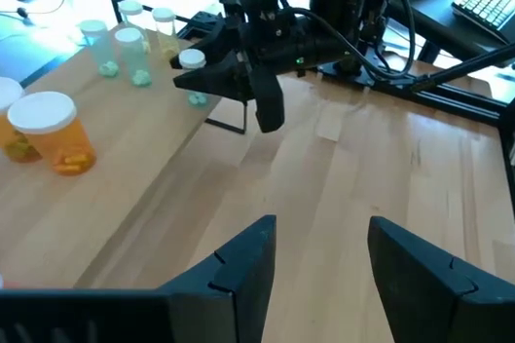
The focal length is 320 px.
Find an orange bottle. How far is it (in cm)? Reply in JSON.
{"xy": [42, 113], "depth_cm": 24.6}
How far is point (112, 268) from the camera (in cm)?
39.5
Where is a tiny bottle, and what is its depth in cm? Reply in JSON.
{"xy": [128, 37], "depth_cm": 32.6}
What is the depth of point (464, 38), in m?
0.79
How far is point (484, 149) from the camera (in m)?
0.63
